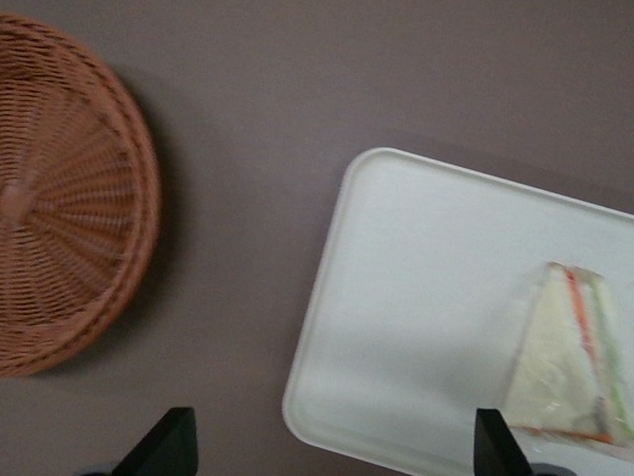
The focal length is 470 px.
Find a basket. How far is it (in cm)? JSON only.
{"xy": [69, 166], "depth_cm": 41.2}
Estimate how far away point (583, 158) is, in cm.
39.8
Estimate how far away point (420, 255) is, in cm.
40.7
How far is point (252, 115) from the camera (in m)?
0.415
